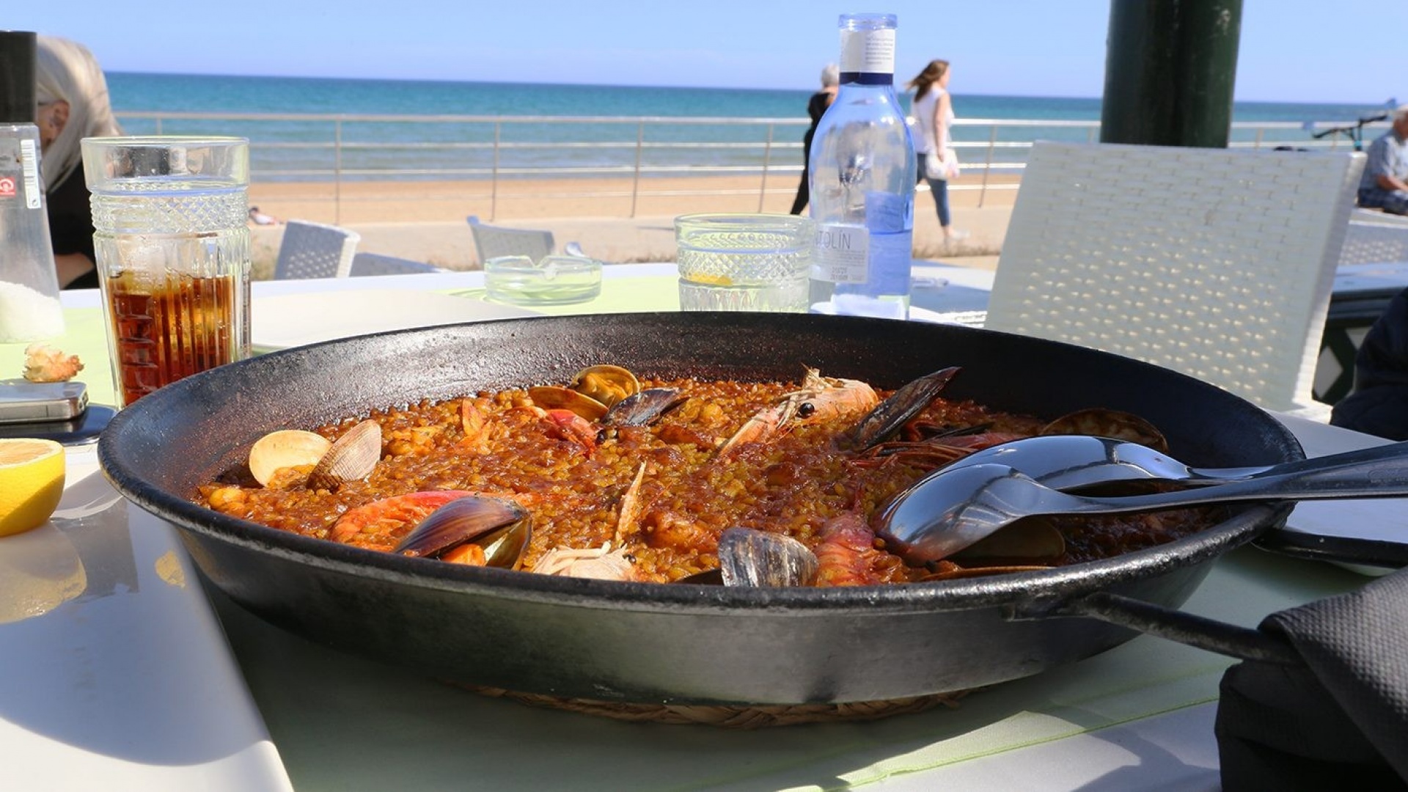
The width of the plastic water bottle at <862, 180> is 6.6 centimeters.
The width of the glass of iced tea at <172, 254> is 7.7 centimeters.
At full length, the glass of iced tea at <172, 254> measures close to 12.7 centimeters.
